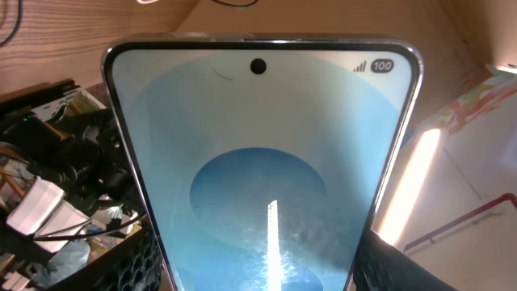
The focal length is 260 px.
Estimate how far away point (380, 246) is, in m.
0.076
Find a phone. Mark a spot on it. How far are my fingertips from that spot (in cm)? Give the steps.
Where the fingertips would meet: pixel (256, 239), depth ≈ 9.5 cm
Phone: pixel (262, 120), depth ≈ 6.7 cm
Forward = object depth − fingertip depth = 6.7 − 9.5 = -2.8 cm
Right of the fingertips ≈ 0.2 cm
Down from the fingertips ≈ -4.0 cm
Total distance = √(forward² + right² + down²) = √((-2.8)² + 0.2² + (-4.0)²) = 4.9 cm
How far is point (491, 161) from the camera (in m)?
1.877
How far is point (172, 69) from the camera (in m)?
0.061
